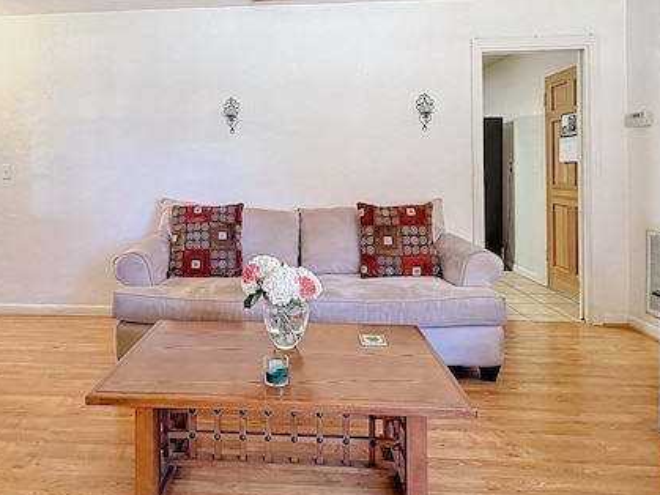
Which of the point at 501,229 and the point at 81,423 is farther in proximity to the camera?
the point at 501,229

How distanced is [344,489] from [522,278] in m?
4.45

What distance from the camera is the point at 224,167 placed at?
390 cm

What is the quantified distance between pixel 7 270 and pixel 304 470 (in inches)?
124

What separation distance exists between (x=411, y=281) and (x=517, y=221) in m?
3.46

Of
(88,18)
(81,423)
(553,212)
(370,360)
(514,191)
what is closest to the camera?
(370,360)

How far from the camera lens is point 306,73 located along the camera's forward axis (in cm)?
386

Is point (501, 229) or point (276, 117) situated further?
point (501, 229)

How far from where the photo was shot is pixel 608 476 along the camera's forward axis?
2043 mm

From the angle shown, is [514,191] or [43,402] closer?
[43,402]

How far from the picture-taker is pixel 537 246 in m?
5.72

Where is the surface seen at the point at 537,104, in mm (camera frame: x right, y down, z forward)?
(2018, -1417, 5504)

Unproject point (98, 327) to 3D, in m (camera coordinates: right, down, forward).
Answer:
(-1.64, 0.56, 3.69)

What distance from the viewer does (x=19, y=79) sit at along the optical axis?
148 inches

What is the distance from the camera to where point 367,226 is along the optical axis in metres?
3.36

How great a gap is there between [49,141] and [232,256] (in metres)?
1.83

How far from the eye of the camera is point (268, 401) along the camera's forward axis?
148cm

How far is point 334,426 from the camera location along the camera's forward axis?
2.28 metres

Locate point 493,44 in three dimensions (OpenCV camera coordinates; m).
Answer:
(1.14, -1.43, 3.87)

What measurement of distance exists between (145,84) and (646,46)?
341 centimetres

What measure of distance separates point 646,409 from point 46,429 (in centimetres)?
262

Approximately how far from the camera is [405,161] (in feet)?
13.0

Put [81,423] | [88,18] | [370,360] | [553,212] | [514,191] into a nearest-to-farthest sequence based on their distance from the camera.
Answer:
1. [370,360]
2. [81,423]
3. [88,18]
4. [553,212]
5. [514,191]
